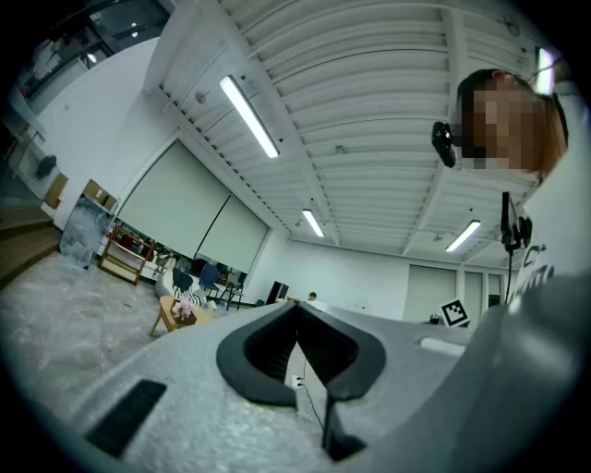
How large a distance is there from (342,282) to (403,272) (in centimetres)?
181.3

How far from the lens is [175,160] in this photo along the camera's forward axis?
2094mm

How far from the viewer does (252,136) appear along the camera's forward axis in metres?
2.02

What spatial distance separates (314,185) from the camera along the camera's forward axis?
7.880 feet

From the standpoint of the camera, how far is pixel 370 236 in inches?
139.95

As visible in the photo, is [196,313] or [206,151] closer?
[196,313]

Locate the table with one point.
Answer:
(173, 316)

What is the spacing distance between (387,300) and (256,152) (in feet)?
15.42

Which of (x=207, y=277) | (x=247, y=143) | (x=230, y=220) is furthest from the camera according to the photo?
(x=230, y=220)

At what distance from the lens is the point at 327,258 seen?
4508mm

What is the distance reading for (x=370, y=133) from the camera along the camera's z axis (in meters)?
1.41

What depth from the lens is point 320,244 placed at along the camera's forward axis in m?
4.74

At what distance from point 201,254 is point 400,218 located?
4.49 meters

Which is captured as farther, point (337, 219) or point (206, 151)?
point (337, 219)

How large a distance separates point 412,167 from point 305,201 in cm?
226.3

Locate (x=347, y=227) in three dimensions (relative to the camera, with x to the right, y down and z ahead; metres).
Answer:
(1.355, -0.091, 3.577)

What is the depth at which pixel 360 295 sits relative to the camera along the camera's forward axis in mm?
3505

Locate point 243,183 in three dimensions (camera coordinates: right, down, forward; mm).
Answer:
(-1378, -1230, 3333)
